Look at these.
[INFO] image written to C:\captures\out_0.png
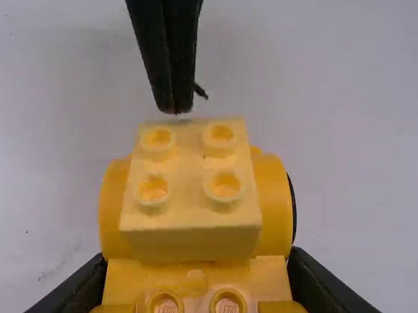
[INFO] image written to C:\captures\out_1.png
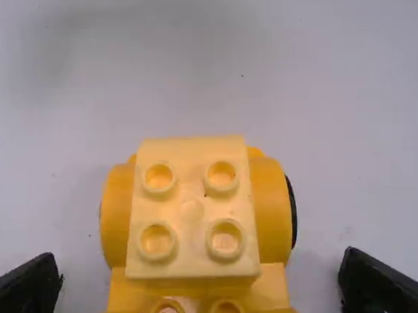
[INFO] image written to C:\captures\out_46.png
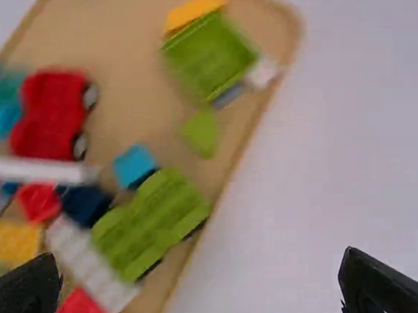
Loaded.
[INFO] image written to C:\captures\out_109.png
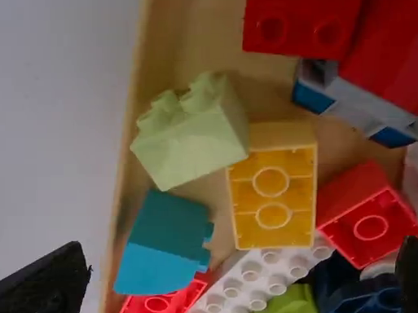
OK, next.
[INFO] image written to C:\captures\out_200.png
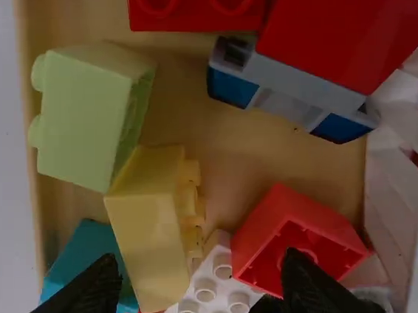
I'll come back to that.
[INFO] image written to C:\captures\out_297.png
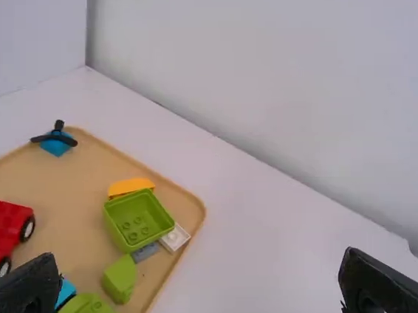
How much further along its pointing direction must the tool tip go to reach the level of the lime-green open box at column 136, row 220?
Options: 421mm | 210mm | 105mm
210mm
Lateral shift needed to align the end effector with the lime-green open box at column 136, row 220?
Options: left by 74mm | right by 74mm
left by 74mm
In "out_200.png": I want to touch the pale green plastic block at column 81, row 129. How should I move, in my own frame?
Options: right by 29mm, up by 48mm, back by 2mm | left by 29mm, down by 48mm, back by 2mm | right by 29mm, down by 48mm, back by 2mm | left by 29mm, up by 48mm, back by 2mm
left by 29mm, up by 48mm, back by 2mm
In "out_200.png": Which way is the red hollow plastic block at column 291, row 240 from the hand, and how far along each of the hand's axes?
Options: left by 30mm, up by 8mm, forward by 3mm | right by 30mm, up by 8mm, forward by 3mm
right by 30mm, up by 8mm, forward by 3mm
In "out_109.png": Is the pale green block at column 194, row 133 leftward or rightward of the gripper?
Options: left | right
left
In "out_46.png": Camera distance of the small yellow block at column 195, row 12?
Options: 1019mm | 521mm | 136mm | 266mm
266mm
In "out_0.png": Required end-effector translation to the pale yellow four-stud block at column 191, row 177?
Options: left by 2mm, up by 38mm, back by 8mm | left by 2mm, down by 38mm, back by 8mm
left by 2mm, up by 38mm, back by 8mm
